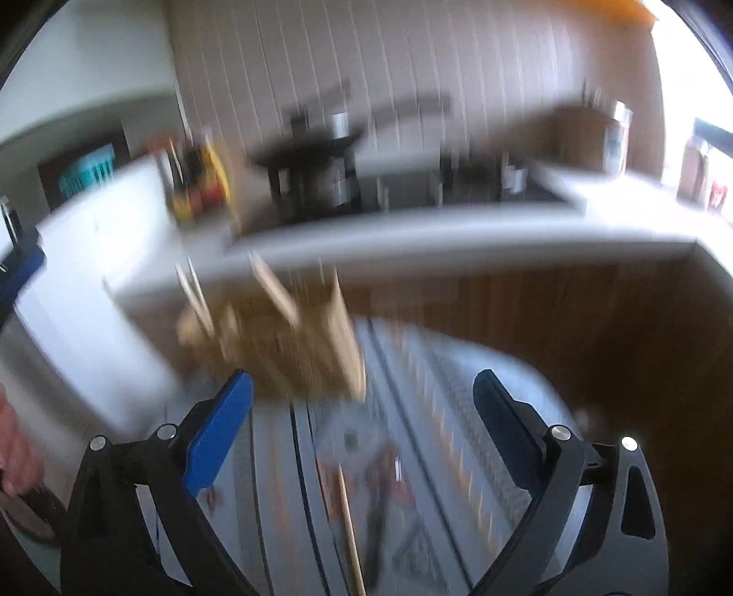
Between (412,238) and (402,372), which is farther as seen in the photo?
(412,238)

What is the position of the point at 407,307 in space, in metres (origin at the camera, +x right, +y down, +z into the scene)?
(0.069, 0.017, 0.465)

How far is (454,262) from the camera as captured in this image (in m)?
0.40

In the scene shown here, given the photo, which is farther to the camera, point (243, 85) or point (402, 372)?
point (243, 85)

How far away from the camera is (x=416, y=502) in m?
0.22

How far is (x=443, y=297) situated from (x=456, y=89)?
0.71 m

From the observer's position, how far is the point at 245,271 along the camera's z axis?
0.42 metres

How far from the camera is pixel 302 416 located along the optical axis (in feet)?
1.05

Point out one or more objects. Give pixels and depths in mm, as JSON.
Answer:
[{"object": "holder", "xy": [275, 339], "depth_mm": 253}, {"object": "loose chopstick", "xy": [350, 531], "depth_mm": 206}, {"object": "patterned mat", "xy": [435, 412], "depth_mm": 296}, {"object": "dark utensil", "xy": [378, 518], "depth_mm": 214}]

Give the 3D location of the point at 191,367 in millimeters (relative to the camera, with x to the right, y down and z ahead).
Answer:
(-471, 189, 636)

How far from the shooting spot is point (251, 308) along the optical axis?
1.037 ft

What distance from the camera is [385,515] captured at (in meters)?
0.22

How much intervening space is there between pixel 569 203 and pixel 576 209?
0.03 meters

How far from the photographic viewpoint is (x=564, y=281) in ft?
1.39

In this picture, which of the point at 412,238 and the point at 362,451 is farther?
the point at 412,238

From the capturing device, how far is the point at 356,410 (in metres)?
0.32

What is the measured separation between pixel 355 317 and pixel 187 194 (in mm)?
640

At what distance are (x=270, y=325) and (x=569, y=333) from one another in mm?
608
